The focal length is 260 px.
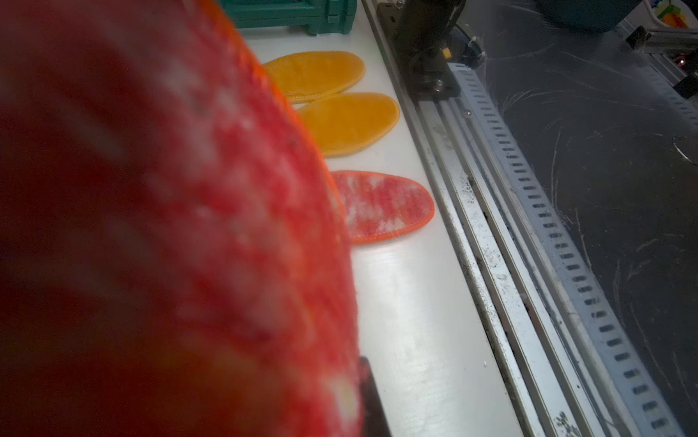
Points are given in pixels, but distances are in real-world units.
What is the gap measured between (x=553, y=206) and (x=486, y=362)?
0.611ft

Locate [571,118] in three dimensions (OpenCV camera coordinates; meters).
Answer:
(0.310, -0.130, 0.371)

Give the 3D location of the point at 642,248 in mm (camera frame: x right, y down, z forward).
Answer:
(316, 31, 285)

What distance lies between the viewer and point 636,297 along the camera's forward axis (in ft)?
0.840

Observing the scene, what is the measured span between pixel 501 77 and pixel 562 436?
0.400 metres

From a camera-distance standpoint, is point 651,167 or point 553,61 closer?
point 651,167

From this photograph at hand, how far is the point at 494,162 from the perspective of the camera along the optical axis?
30.9cm

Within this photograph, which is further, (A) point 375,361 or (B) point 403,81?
(B) point 403,81

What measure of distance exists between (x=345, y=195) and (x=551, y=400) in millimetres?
229

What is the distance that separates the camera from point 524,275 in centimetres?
25.2

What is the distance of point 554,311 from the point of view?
0.236 meters

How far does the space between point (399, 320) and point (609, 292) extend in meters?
0.214

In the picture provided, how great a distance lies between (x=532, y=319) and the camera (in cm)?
23.6

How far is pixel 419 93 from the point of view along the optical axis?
33.6cm

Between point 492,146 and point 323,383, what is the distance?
0.333m

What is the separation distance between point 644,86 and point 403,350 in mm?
592

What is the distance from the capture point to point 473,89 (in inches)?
14.35

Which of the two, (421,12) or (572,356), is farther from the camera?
(421,12)

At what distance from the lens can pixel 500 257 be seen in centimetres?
25.5

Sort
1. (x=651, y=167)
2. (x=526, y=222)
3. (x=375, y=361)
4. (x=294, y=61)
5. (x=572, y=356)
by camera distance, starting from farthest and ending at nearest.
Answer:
1. (x=651, y=167)
2. (x=294, y=61)
3. (x=526, y=222)
4. (x=572, y=356)
5. (x=375, y=361)

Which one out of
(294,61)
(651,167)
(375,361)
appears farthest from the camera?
(651,167)

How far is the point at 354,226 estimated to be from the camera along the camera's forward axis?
0.236 m

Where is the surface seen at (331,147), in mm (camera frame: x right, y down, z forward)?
(-18, -69, 274)
